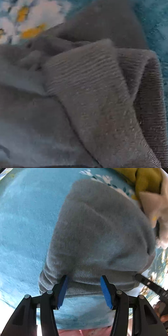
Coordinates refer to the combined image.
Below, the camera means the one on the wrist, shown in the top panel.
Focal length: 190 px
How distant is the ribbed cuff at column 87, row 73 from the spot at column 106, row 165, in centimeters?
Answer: 5.7 cm
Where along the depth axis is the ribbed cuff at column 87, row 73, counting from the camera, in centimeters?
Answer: Its depth is about 10.9 cm.
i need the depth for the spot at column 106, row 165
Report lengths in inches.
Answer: I'd estimate 4.2 in.
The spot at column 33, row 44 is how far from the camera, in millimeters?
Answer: About 155 mm.
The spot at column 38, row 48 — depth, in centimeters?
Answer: Close to 15.0 cm.
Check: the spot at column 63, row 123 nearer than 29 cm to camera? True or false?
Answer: true
